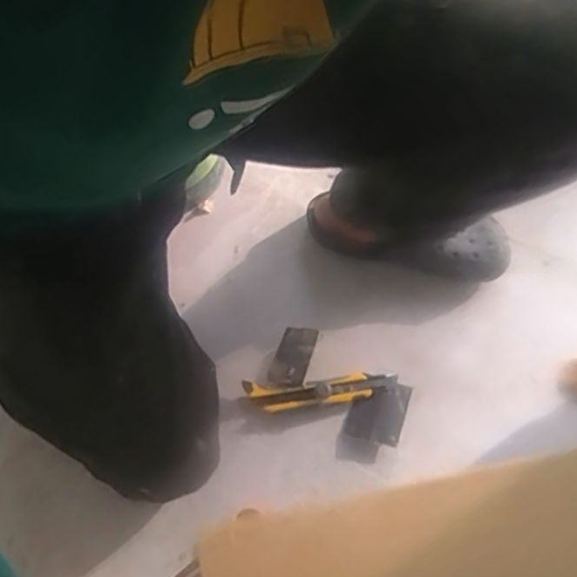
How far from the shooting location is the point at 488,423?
0.75 m

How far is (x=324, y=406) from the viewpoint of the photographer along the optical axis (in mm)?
764

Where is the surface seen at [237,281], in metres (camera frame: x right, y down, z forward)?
(-0.068, -0.009, 0.838)

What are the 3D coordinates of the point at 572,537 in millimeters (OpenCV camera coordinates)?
(195, 171, 438)

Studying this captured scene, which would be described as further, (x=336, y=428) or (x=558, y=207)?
(x=558, y=207)

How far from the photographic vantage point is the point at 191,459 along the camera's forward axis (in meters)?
0.66

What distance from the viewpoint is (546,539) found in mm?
444

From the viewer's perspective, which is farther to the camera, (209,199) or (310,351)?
(209,199)

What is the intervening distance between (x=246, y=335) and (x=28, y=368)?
28.9 centimetres

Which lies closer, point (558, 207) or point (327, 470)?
point (327, 470)

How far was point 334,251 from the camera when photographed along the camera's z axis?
82.5 cm

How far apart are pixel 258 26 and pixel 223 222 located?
64.0 centimetres

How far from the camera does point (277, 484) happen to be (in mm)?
738

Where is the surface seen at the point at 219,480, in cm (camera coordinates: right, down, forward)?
(-8.1, 22.5, 73.9)

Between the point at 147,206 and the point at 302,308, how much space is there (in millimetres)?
284

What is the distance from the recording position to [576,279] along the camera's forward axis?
2.749ft

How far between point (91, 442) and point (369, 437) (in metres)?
0.32

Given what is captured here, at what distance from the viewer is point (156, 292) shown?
63.1 centimetres

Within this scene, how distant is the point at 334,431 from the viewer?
2.484 ft

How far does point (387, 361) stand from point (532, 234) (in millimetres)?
282

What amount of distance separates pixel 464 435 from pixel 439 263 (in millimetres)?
216
